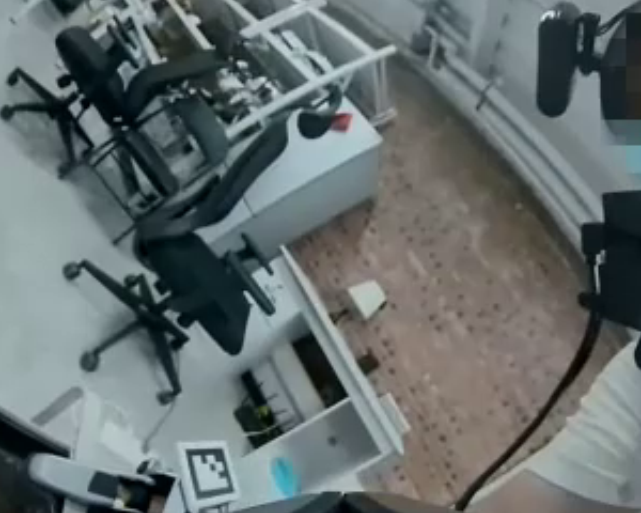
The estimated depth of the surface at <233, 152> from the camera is 2.024 metres.
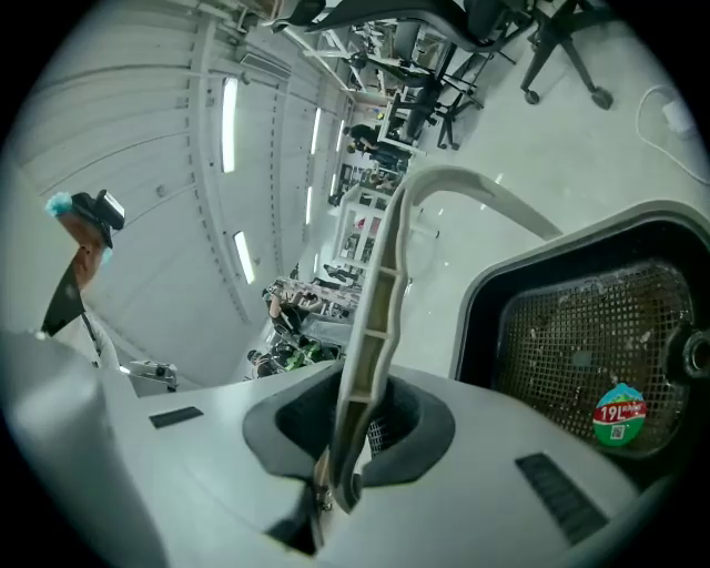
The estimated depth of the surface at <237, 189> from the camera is 2.468 metres.
